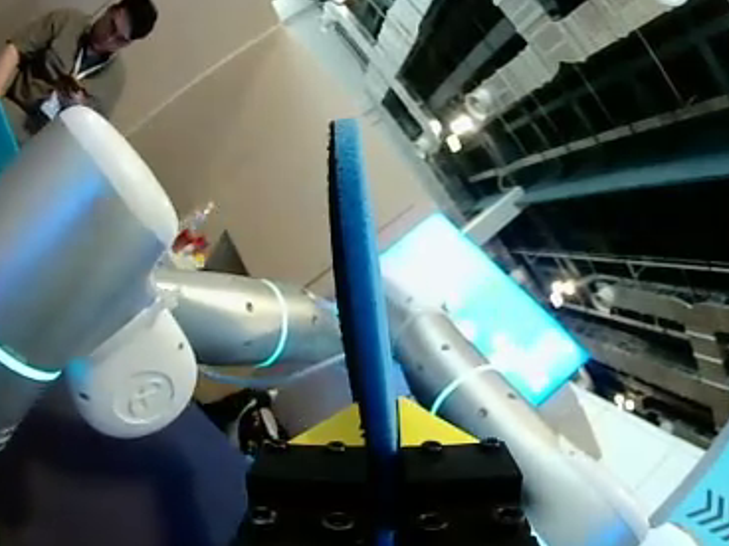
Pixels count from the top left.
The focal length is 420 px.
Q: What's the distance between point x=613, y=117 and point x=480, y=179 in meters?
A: 3.53 m
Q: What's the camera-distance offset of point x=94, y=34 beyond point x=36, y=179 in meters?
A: 1.04 m
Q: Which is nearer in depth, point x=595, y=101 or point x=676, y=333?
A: point x=595, y=101
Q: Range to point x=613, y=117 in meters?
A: 4.43 m
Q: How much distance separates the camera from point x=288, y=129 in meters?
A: 2.32 m
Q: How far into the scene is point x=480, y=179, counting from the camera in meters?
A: 7.84 m
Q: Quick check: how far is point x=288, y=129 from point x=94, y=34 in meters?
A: 1.30 m
